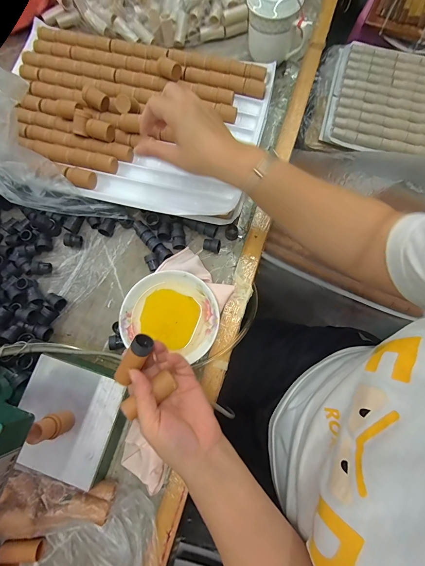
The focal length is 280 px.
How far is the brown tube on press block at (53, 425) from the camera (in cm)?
31.1
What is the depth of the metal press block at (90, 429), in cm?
35.9
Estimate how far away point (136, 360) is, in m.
0.275
